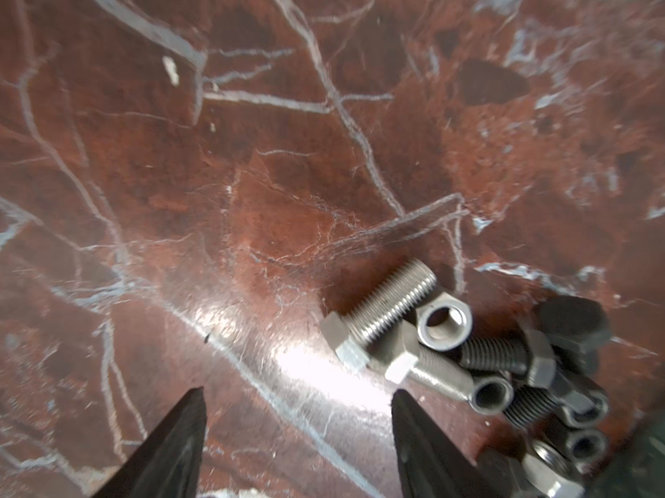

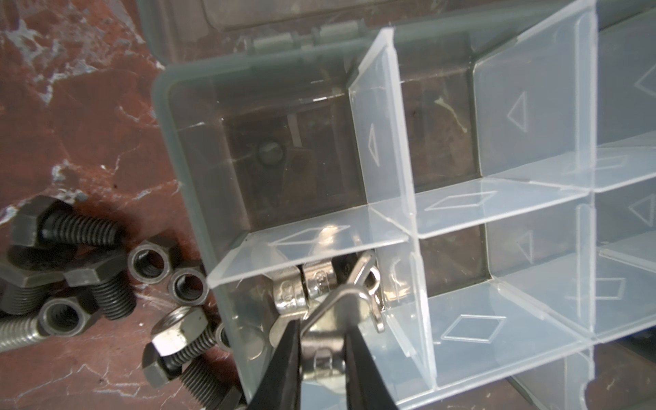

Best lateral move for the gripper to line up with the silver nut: left.
